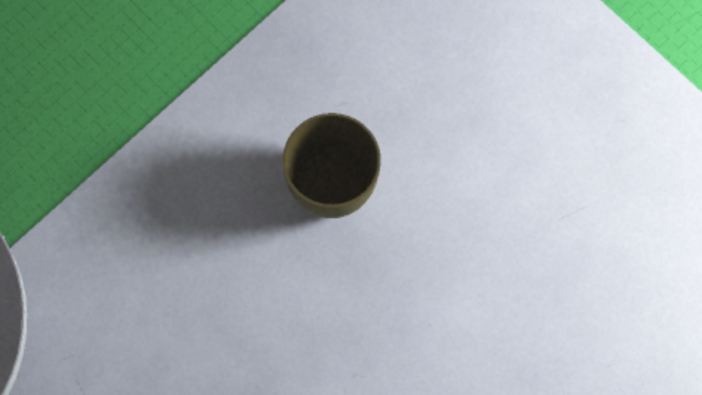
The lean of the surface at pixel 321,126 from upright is 3 degrees.
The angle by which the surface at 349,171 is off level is 1 degree.
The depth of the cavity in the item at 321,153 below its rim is 4.6 cm.
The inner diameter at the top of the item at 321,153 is 5.1 cm.
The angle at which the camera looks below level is 74 degrees.
